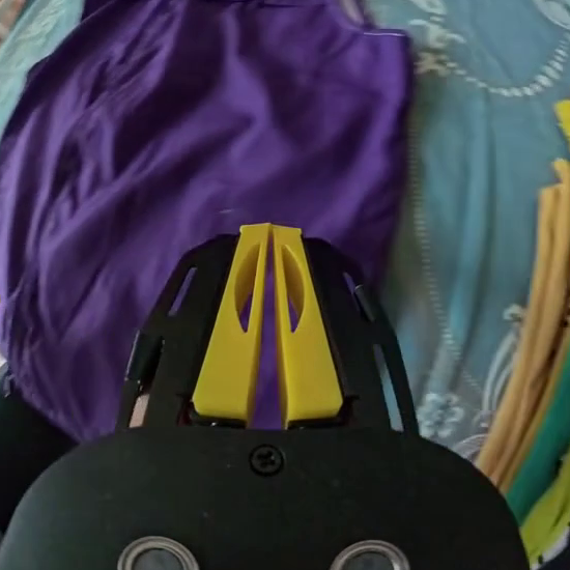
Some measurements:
Pick the farther one: pixel (106, 0) or pixel (388, 85). Tell me briefly.

Looking at pixel (106, 0) and pixel (388, 85), the one further back is pixel (106, 0).

quick check: pixel (508, 150) or pixel (65, 121) closer to cam? Tell me briefly.

Comparing how far pixel (508, 150) and pixel (65, 121) are from the camera, the nearer is pixel (508, 150).

Identify whichever of pixel (163, 447) and pixel (84, 264) lies farther from the camera. Tell me briefly.

Given pixel (163, 447) and pixel (84, 264), the farther one from the lens is pixel (84, 264).

